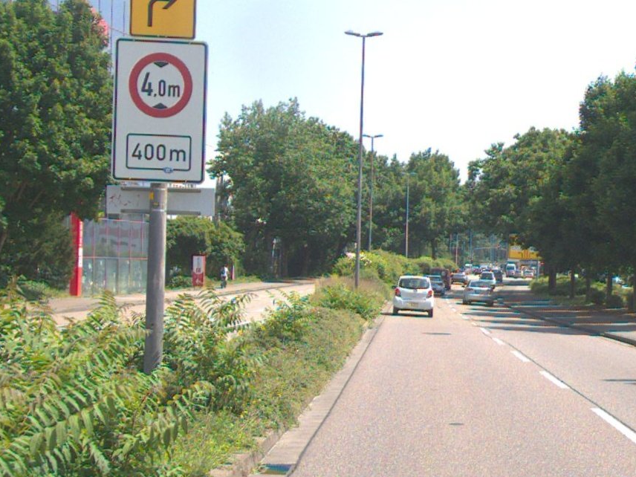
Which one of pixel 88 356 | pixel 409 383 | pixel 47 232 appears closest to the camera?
pixel 88 356

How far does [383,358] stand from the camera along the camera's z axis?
22488mm

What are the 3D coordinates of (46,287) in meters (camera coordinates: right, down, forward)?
(-13.10, 2.28, 60.92)

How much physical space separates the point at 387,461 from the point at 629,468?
6.67 feet

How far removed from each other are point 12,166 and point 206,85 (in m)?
38.5

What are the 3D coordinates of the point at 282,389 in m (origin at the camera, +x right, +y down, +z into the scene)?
(-0.36, 1.49, 12.51)

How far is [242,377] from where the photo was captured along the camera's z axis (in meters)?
10.9

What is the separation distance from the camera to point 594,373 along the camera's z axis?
1957 centimetres

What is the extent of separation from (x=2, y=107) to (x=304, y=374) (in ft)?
119

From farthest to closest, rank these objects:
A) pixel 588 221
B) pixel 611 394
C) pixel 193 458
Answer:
pixel 588 221, pixel 611 394, pixel 193 458

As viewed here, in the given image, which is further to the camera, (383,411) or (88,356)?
(383,411)

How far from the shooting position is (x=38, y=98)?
48544 mm

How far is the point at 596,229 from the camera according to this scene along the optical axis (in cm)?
4551

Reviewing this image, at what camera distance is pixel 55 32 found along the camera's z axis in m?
50.1

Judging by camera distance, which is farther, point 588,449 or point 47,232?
point 47,232

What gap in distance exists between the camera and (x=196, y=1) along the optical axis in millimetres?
11376

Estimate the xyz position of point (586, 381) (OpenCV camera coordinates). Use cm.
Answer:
(411, 210, 1804)

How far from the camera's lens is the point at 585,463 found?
32.6 feet

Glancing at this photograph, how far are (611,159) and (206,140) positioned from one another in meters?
30.3

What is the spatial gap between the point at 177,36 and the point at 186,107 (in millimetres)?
629

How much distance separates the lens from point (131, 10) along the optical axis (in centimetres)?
1093

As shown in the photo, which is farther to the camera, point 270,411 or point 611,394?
point 611,394

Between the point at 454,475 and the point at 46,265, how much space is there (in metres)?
53.5
